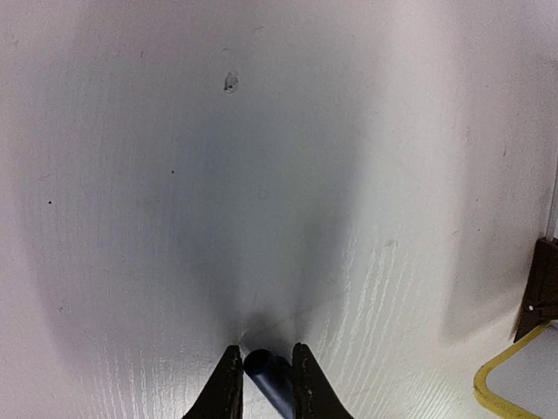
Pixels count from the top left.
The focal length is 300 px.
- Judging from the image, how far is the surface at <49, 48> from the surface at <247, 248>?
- about 8.5cm
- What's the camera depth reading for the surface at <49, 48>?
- about 6.1cm
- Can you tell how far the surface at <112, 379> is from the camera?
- about 9.0cm
